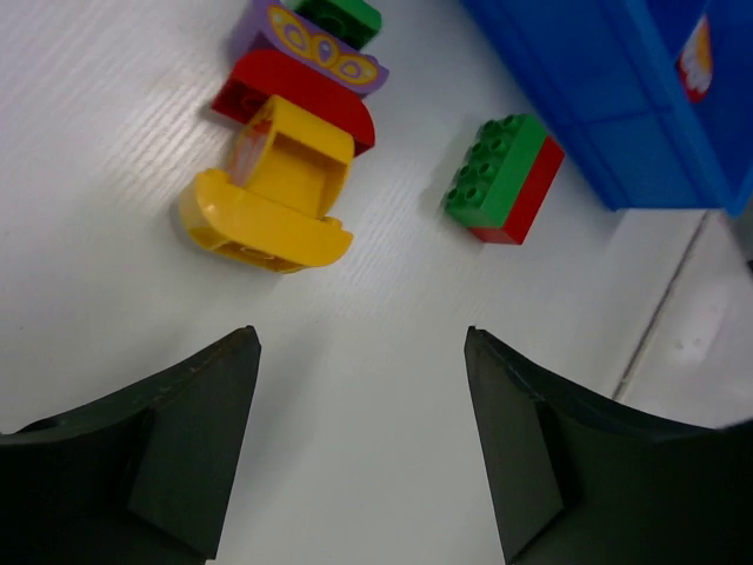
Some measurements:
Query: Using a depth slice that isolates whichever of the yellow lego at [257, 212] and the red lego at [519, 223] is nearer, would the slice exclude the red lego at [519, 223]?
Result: Yes.
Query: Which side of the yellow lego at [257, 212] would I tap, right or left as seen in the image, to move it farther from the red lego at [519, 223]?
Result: Right.
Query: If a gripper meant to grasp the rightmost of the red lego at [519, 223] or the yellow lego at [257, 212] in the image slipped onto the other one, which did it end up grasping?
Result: The yellow lego.
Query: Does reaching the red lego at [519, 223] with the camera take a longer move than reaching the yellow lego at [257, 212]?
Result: Yes.
